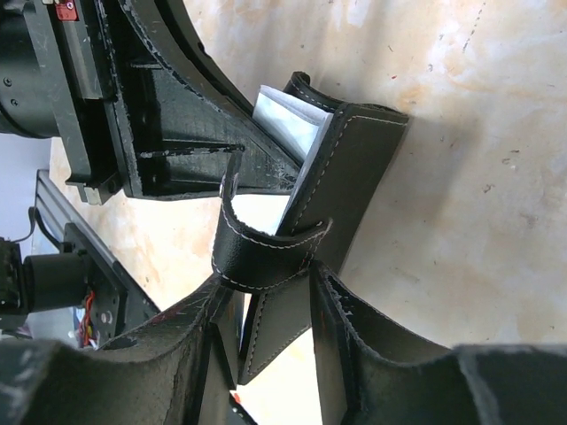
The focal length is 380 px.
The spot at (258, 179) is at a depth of 0.187 m.
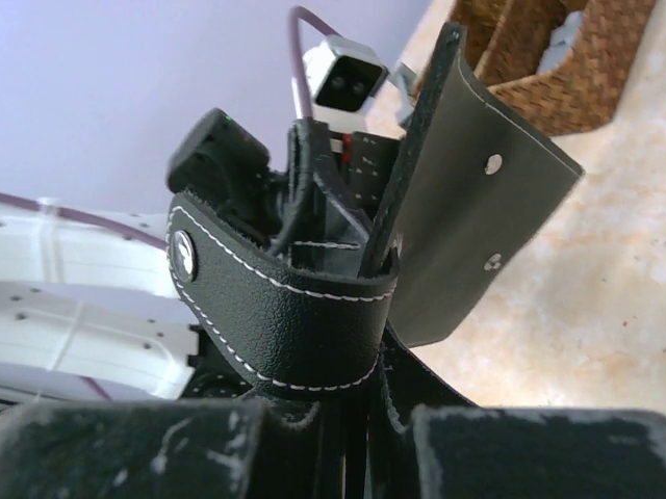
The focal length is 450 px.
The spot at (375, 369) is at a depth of 0.089 m.
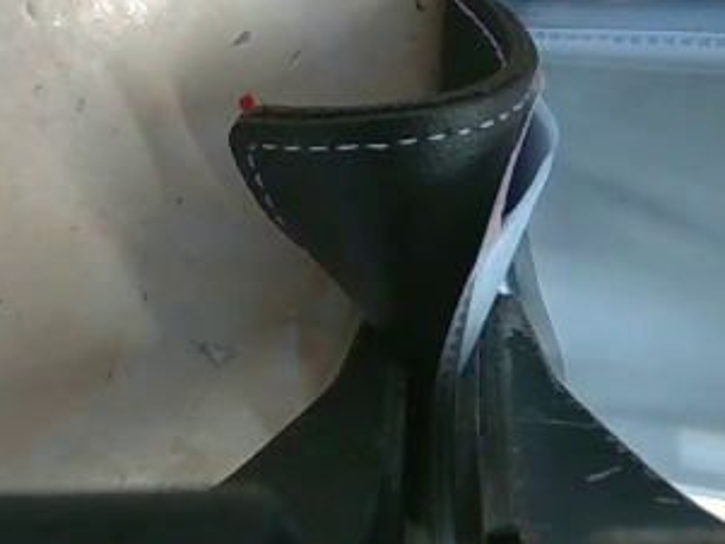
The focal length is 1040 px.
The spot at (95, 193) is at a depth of 0.119 m.
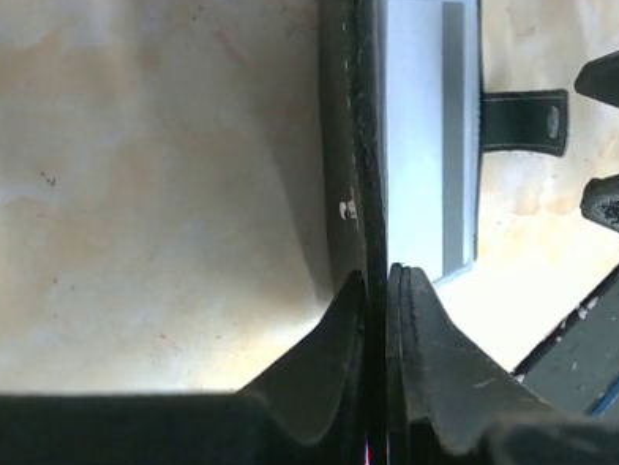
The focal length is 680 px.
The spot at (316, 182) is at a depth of 0.200 m.
